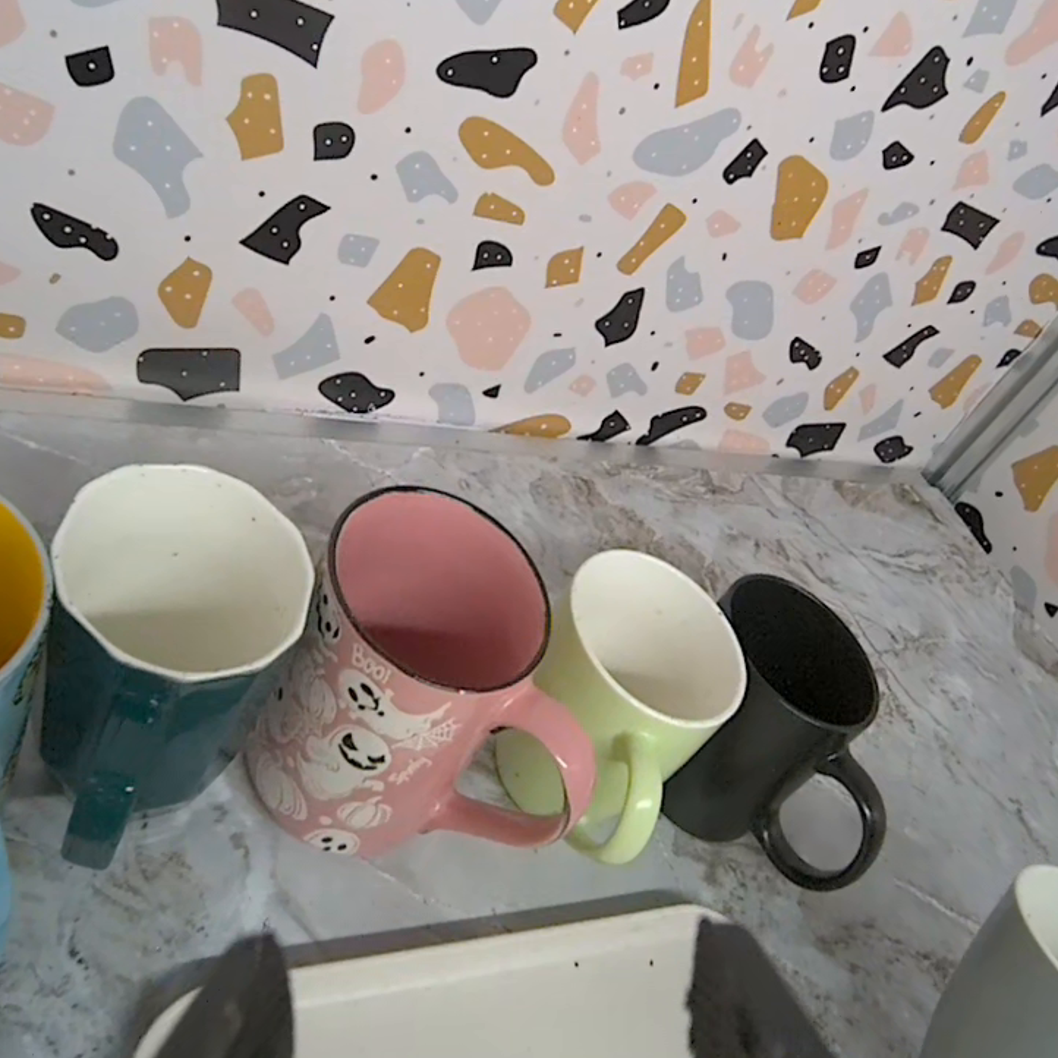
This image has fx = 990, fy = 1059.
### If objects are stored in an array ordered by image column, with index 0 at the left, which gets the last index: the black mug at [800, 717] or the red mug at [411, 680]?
The black mug.

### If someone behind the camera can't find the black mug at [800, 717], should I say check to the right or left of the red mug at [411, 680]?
Right.

